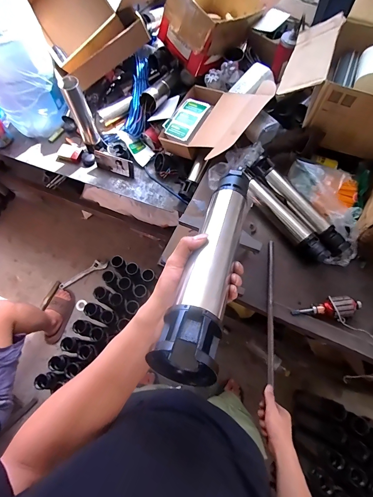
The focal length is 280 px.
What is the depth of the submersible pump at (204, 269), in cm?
39.4
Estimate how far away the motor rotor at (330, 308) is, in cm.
74.9
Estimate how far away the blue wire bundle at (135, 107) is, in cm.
110.6
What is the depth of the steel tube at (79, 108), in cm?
99.7
